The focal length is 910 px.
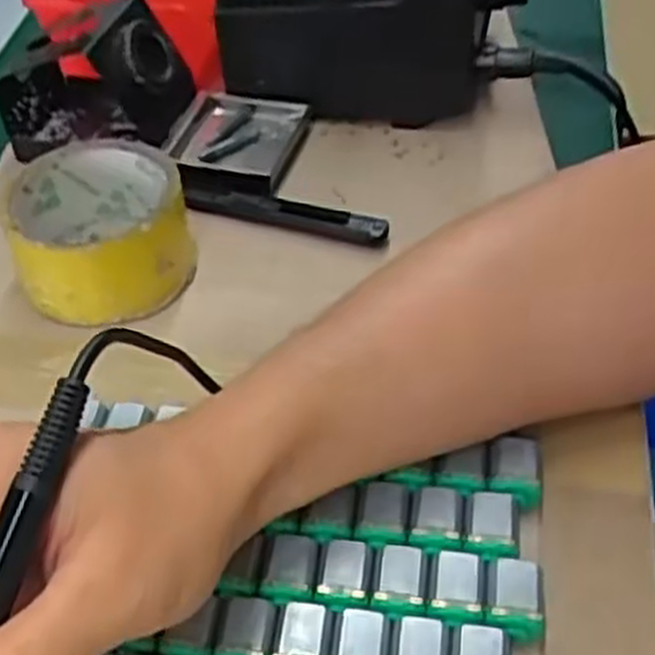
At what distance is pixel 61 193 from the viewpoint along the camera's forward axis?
17.87 inches

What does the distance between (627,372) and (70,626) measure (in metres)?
0.238

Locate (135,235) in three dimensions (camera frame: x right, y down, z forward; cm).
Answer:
(-8.4, -4.0, 39.7)

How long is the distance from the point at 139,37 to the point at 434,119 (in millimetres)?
167

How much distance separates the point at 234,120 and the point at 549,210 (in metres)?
0.237

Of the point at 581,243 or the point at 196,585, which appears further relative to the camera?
the point at 581,243

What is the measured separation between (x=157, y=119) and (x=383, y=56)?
0.413ft

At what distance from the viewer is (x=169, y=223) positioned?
41.9 centimetres

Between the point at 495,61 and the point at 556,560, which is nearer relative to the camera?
the point at 556,560

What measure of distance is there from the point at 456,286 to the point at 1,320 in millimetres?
226

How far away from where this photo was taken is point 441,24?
19.18 inches

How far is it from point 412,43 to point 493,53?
0.046 meters

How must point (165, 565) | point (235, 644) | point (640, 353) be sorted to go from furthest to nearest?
point (640, 353) > point (235, 644) > point (165, 565)

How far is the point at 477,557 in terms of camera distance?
31.9cm

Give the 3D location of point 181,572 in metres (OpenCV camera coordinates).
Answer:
(-0.042, 0.070, 0.250)

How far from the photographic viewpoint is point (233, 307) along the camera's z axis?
0.434 metres

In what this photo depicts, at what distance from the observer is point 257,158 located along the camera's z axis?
50.2cm

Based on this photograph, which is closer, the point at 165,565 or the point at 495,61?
the point at 165,565

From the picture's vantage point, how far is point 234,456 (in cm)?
27.4

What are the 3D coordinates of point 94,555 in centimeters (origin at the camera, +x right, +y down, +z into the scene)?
(-6.1, 6.0, 23.0)

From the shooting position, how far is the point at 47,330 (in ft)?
1.381

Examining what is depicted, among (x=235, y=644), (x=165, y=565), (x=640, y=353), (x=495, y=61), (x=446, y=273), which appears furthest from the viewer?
(x=495, y=61)

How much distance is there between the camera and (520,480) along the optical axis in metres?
0.339
